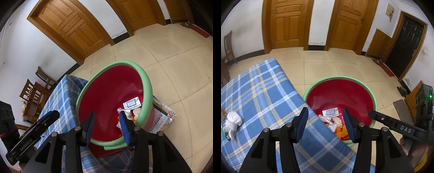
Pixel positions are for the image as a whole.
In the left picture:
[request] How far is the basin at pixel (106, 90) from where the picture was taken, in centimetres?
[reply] 34.5
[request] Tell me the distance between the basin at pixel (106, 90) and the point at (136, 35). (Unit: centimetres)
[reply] 154.7
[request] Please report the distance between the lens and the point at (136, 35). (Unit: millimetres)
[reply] 1244
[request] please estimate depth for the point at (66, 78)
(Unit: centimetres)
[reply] 40.6
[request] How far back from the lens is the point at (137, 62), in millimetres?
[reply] 910
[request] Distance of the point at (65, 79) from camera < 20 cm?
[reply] No.
